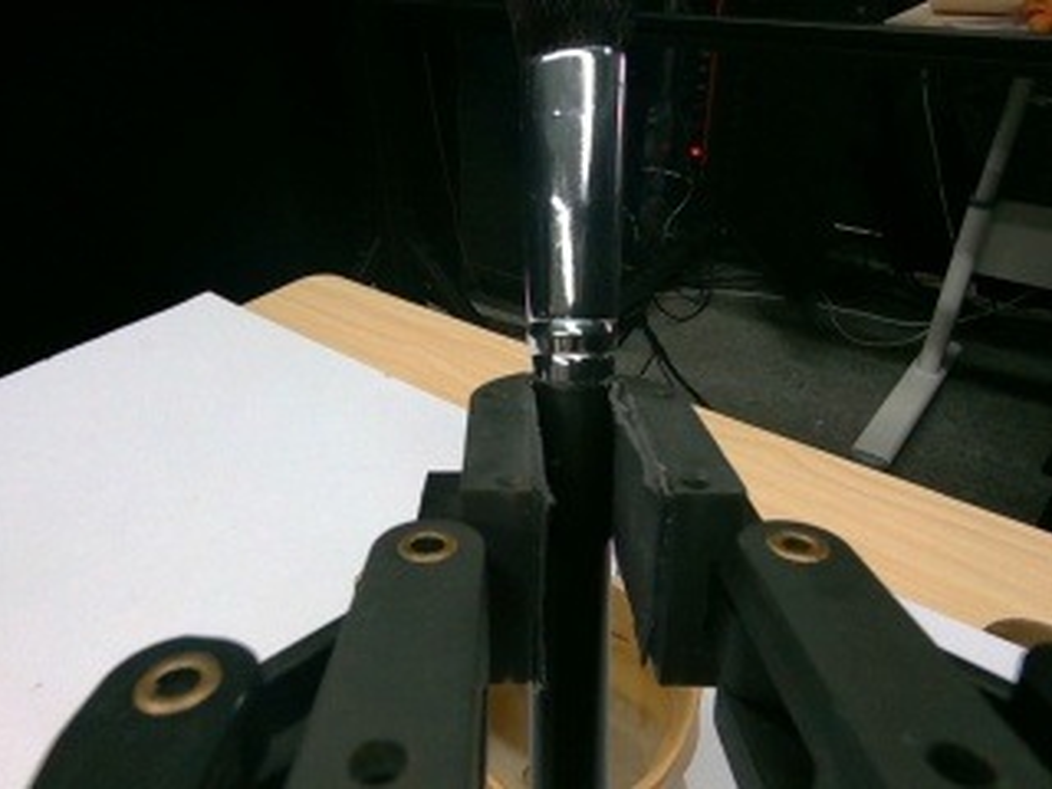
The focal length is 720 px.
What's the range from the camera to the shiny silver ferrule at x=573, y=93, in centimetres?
8.2 centimetres
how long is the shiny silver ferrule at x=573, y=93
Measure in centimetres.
3.8 centimetres
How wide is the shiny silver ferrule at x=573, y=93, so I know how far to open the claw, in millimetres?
10 millimetres
